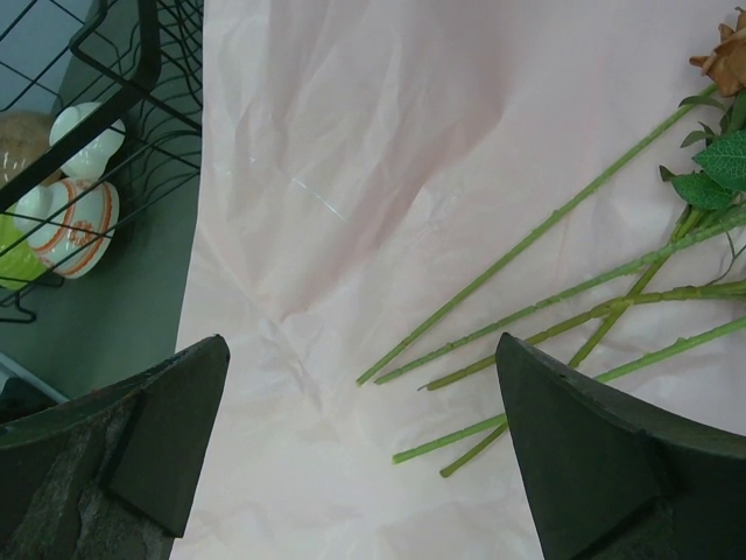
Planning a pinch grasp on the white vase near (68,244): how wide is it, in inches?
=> Close to 3.5 inches.
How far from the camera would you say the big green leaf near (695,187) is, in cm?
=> 24.4 centimetres from the camera.
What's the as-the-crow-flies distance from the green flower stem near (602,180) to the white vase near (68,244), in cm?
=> 48.2 centimetres or so.
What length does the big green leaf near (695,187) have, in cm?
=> It's 3.0 centimetres long.
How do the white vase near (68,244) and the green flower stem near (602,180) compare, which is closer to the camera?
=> Pretty sure it's the green flower stem.
